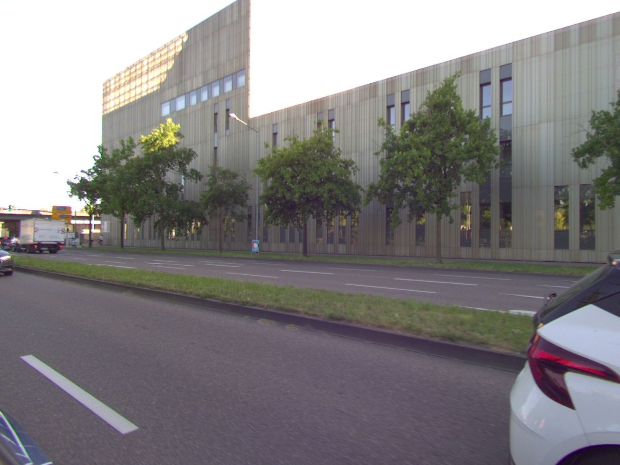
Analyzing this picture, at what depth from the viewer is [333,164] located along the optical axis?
2700 centimetres

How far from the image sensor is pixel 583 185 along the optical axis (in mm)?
22219

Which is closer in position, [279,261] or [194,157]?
[279,261]

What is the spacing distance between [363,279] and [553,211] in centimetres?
1536

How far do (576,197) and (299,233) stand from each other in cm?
1911

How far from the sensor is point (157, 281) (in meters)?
11.1

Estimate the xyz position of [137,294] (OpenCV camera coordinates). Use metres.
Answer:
(-4.10, 1.45, 10.10)

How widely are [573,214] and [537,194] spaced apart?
2.25 metres

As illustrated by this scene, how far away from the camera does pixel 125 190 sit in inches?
1555

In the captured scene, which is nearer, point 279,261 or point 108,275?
point 108,275

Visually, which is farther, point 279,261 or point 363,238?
point 363,238

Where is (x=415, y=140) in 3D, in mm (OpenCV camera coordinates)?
(5148, -4312, 19502)

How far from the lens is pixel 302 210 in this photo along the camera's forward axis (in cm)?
2733

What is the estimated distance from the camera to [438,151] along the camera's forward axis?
20.0 metres

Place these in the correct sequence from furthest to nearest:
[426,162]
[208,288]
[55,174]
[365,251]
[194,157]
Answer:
1. [55,174]
2. [194,157]
3. [365,251]
4. [426,162]
5. [208,288]

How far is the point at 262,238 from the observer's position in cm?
4168

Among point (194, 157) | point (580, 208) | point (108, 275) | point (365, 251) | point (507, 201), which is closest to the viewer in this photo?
point (108, 275)

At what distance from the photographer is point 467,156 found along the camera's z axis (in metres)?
19.1

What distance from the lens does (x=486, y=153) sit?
18693 mm

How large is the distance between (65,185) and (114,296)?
49.6 m

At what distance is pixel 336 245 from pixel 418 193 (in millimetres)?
14428

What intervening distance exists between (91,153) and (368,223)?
34145mm

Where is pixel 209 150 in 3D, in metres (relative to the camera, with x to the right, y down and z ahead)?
(-11.71, -9.42, 48.79)
